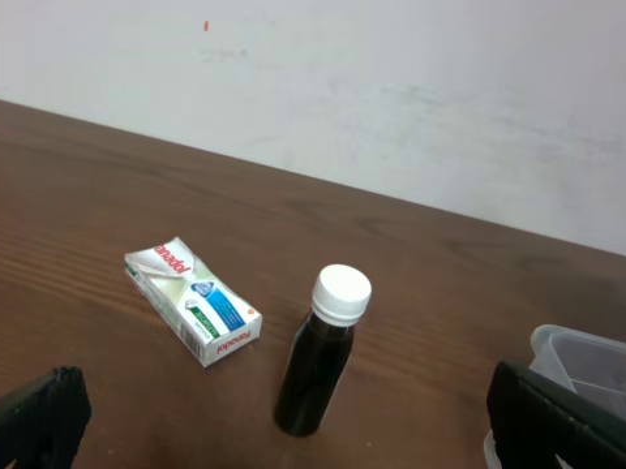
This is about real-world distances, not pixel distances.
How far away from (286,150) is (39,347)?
0.409m

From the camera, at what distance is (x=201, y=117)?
1.920 ft

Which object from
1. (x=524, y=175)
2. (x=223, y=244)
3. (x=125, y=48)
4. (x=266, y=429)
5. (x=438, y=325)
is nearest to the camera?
(x=266, y=429)

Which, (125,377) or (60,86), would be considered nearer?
(125,377)

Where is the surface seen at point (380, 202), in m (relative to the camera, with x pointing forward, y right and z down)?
(0.600, 0.092, -0.044)

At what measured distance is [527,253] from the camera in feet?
1.875

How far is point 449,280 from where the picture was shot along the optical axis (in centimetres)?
46.9

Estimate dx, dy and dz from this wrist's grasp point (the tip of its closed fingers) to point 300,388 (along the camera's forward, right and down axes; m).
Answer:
(0.152, 0.001, 0.056)

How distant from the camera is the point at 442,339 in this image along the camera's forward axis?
384mm

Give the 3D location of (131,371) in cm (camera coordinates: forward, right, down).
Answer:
(27.3, -12.2, 9.2)

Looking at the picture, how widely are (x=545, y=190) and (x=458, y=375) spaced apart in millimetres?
361

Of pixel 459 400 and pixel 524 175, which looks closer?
pixel 459 400

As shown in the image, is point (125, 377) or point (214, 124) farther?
point (214, 124)

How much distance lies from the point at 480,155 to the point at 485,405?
356 mm

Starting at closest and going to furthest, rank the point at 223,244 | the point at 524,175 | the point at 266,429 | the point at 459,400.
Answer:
the point at 266,429, the point at 459,400, the point at 223,244, the point at 524,175

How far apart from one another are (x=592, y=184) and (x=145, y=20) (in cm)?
62.5

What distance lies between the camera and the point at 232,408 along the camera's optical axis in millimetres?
271

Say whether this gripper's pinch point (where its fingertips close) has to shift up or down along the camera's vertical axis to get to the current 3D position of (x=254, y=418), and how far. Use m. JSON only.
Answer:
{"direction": "down", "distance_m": 0.085}

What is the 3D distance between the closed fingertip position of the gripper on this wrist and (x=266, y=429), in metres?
0.193

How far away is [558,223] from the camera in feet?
2.033

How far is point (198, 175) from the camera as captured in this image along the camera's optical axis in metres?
0.541

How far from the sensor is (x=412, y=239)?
528mm

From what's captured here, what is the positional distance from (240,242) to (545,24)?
0.425 metres

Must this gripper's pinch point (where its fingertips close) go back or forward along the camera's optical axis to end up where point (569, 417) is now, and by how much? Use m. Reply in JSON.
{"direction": "back", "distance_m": 0.022}

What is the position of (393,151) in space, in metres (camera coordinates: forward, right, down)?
(0.588, 0.107, -0.113)

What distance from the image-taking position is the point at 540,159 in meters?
0.577

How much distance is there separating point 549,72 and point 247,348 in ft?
1.575
